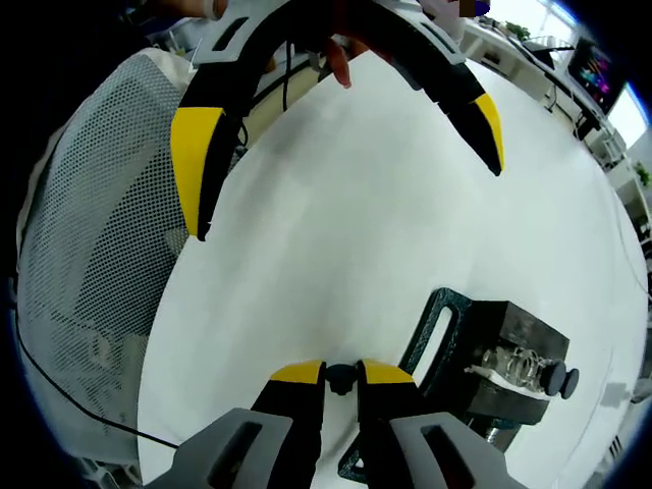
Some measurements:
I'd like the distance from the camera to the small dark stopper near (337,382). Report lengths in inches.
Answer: 4.2 inches
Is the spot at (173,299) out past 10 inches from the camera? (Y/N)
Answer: N
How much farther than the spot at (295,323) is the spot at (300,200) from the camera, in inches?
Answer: 0.8 inches
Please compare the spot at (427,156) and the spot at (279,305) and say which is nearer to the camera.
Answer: the spot at (279,305)
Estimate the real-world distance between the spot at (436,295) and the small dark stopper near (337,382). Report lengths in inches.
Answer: 3.1 inches
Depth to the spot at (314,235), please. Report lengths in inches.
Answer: 5.5 inches
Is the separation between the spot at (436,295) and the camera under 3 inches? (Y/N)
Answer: N
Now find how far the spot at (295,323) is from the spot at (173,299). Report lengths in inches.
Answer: 4.1 inches
